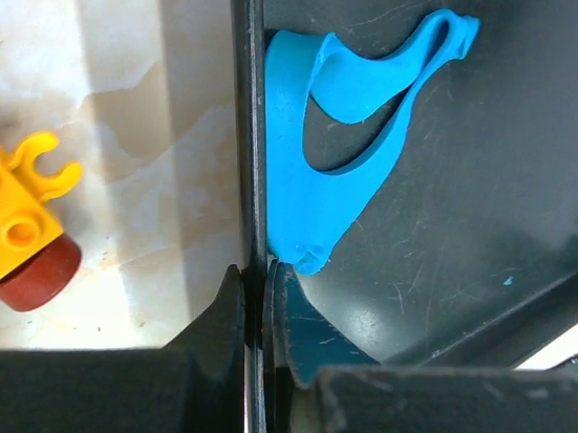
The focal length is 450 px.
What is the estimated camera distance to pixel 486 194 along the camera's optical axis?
26.0 centimetres

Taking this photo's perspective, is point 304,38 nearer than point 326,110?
Yes

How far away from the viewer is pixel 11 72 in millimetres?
126

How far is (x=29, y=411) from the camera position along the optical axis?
0.030 meters

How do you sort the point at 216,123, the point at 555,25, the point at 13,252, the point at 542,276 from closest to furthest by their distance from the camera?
1. the point at 13,252
2. the point at 216,123
3. the point at 555,25
4. the point at 542,276

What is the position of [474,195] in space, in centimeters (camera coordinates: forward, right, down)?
(25.4, 10.2, -1.2)

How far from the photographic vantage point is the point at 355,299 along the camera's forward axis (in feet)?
0.743

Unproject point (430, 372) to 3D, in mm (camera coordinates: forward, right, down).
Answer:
(34, 11, 12)

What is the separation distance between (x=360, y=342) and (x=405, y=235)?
6.1 centimetres

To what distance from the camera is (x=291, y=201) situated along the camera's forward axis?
0.548 feet

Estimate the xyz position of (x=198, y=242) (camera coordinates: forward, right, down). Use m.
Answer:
(0.177, -0.036, 0.010)

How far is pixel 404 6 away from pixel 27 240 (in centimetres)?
16.3

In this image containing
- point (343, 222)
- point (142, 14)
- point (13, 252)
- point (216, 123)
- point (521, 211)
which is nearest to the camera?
point (13, 252)

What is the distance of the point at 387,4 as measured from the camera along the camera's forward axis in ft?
0.591

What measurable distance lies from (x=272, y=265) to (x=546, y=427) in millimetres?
111

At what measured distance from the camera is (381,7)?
0.588ft

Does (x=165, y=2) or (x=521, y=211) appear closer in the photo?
(x=165, y=2)

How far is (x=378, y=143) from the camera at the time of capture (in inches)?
7.64

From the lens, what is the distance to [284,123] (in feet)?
0.505

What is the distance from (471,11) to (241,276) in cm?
16.5

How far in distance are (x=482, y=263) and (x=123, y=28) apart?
0.237 metres
